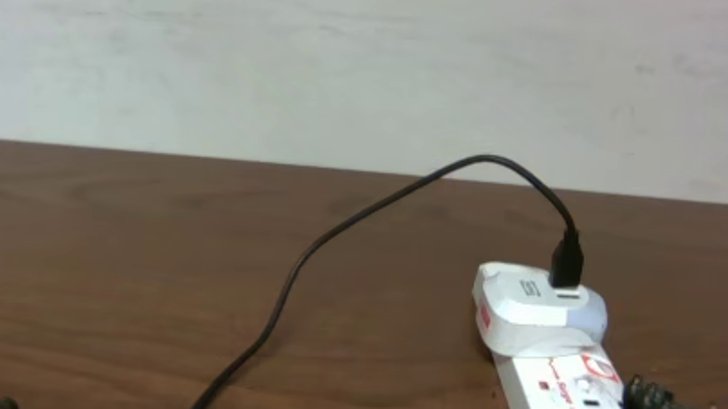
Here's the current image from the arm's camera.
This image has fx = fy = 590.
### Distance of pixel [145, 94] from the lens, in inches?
Around 23.2 in.

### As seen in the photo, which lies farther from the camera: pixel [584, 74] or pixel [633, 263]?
Looks like pixel [584, 74].

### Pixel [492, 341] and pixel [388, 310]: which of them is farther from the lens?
I'd go with pixel [388, 310].

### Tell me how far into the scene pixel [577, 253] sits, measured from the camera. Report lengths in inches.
Somewhere near 13.7 in.

